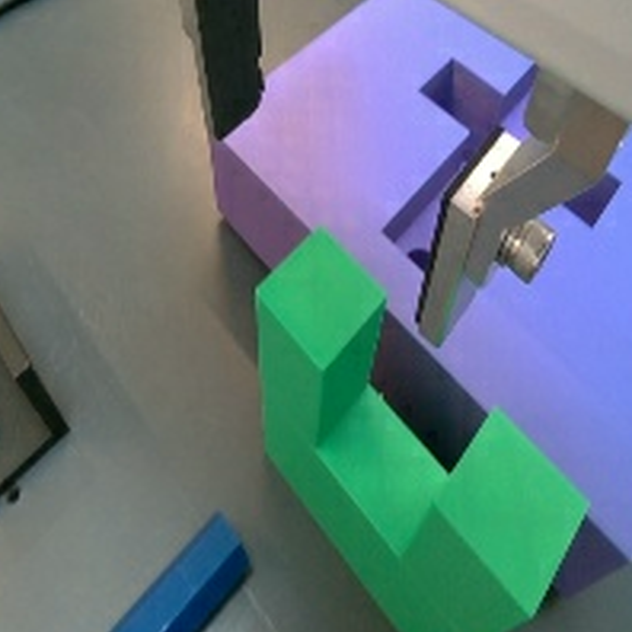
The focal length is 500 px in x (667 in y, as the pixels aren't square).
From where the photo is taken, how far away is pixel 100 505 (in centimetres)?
22.2

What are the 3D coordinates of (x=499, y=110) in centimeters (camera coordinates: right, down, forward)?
(10.4, -8.8, 28.4)

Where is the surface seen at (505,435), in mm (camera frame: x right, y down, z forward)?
(53, 25, 140)

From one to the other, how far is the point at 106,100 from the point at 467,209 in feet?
1.001

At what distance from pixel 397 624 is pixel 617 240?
0.539 feet

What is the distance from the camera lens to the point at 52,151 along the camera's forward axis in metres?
0.313

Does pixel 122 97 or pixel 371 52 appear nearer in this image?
pixel 371 52

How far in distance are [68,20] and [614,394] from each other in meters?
0.402

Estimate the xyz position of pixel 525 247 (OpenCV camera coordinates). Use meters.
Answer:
(0.046, -0.011, 0.111)

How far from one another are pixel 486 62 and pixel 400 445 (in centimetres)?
19.1

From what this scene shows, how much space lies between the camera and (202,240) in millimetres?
289

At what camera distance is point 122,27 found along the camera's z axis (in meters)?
0.370

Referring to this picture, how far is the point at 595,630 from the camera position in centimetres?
21.4

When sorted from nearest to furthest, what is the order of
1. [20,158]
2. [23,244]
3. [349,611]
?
[349,611] < [23,244] < [20,158]

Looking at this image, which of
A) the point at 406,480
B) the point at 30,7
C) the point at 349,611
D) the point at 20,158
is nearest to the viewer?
the point at 406,480

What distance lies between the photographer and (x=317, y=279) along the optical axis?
15.8 centimetres

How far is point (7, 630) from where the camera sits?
7.86 inches

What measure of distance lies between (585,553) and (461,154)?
6.06 inches

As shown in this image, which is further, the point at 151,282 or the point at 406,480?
the point at 151,282

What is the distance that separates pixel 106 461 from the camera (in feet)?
0.759

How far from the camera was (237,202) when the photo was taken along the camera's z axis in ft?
0.879

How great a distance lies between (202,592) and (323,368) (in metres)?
0.096

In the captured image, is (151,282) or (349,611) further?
(151,282)
